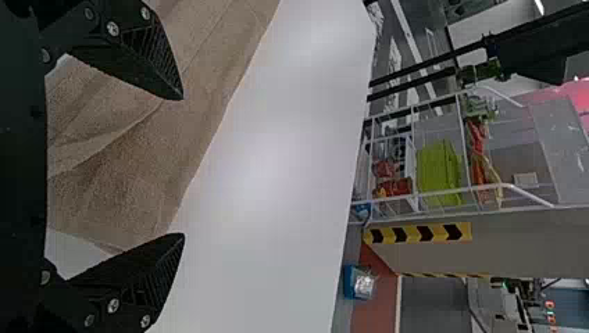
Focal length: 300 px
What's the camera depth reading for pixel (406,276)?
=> 3.14 metres
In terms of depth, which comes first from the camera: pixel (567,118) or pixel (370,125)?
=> pixel (567,118)
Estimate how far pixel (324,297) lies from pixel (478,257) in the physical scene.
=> 2.21 metres
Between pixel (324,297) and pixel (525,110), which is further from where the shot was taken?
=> pixel (525,110)
